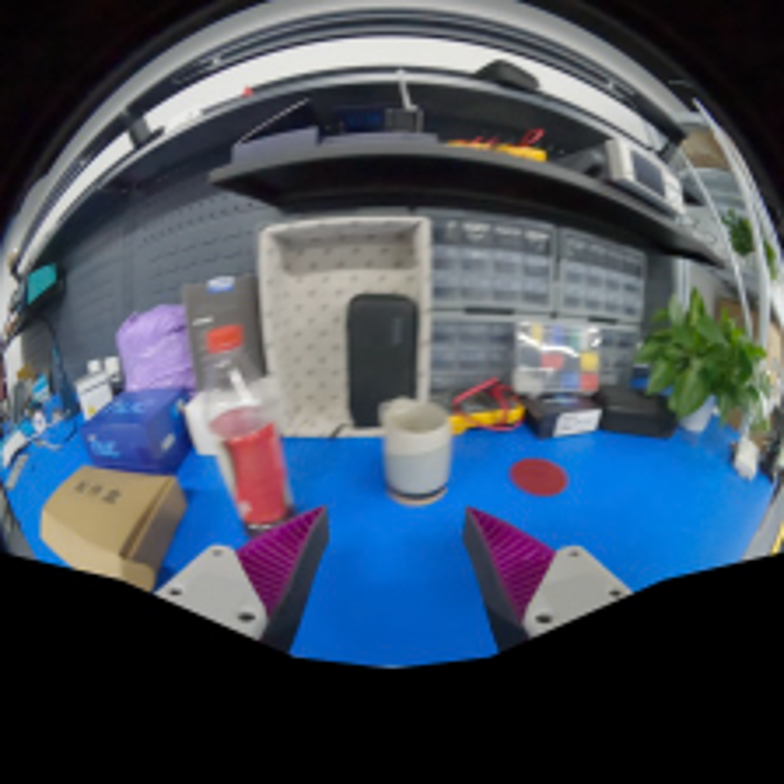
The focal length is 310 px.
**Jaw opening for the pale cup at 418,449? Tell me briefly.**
Close to 7 centimeters.

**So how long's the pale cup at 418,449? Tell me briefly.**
About 12 centimeters, I think.

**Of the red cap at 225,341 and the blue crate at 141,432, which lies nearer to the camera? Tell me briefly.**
The closer one is the red cap.

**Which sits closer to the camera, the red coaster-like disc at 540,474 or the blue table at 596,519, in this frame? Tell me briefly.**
Looks like the blue table.

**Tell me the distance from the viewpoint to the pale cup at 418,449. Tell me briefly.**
Close to 34 centimeters.

